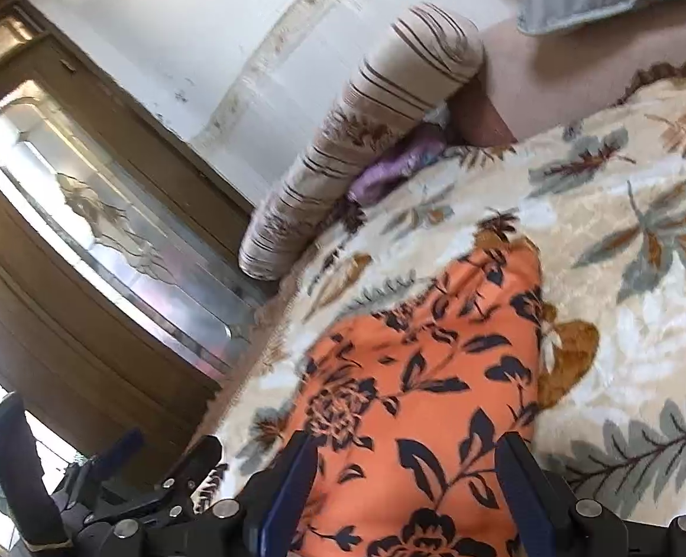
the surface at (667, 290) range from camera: 7.3 inches
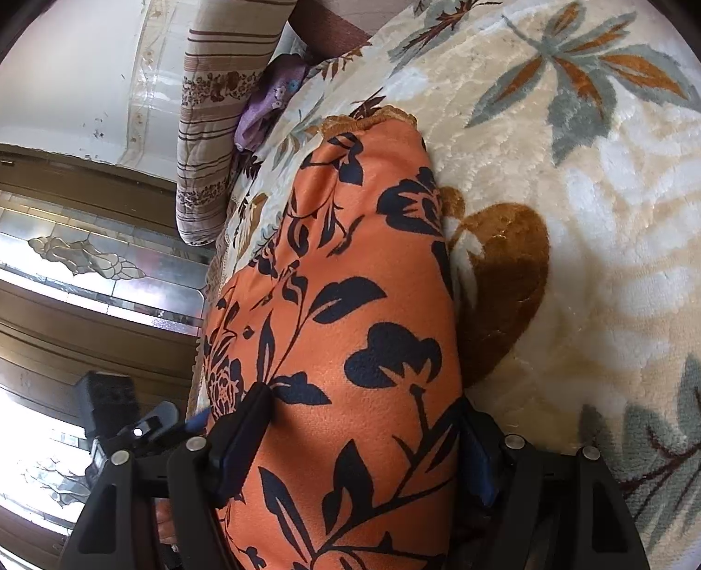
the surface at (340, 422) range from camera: 3.2 inches
